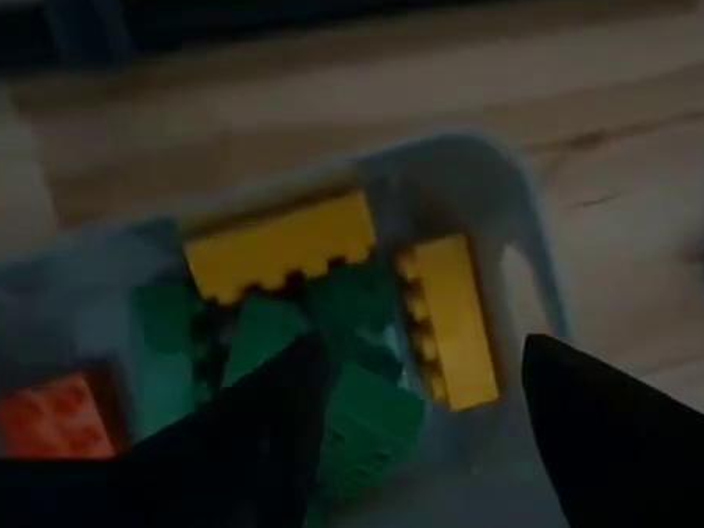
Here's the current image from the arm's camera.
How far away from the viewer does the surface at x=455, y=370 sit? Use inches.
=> Around 7.2 in
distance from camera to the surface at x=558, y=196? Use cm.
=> Around 22.4 cm
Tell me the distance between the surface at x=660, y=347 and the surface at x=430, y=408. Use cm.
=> Around 11.9 cm
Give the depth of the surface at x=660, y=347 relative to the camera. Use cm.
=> Around 23.4 cm
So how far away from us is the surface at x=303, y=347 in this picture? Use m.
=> Around 0.097 m
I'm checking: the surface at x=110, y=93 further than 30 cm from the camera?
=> No
